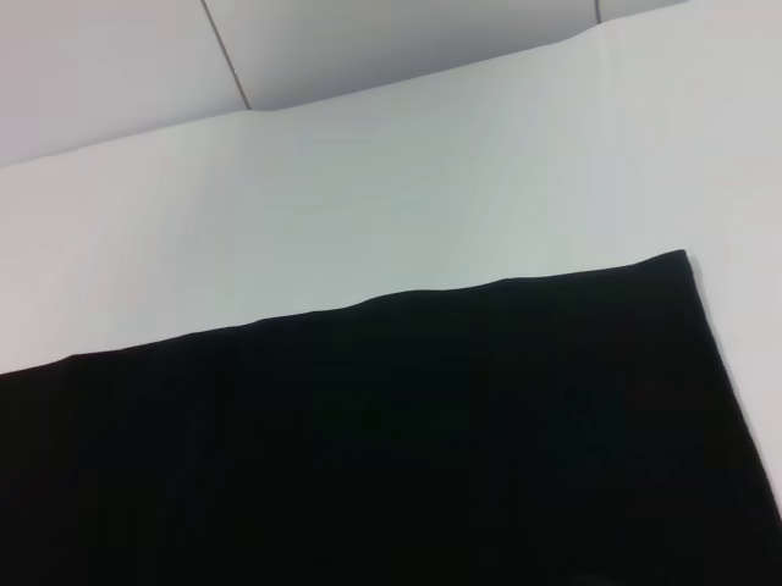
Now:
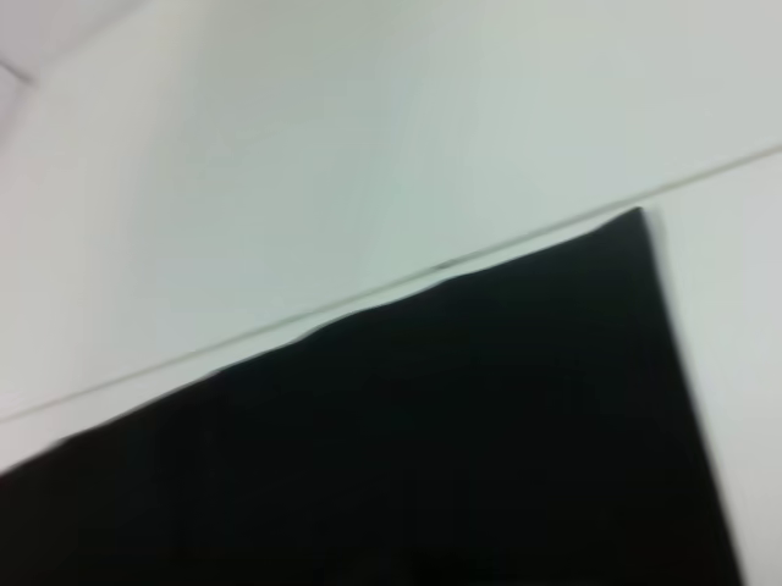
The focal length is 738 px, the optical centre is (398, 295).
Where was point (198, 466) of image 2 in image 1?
out of view
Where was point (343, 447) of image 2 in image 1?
out of view
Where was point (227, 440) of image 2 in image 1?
out of view
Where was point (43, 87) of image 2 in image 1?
out of view
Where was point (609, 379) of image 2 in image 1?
out of view
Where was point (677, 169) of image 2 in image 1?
out of view
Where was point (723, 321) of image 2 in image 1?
out of view
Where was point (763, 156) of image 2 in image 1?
out of view
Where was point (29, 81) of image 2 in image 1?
out of view
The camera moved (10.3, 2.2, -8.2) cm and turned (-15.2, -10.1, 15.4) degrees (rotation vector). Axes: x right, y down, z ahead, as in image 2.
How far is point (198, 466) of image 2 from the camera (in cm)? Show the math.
Same point in image 1: out of view, so can't triangulate
Depth: about 41.0 cm
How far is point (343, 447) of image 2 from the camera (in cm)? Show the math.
Same point in image 1: out of view, so can't triangulate
Depth: about 35.9 cm
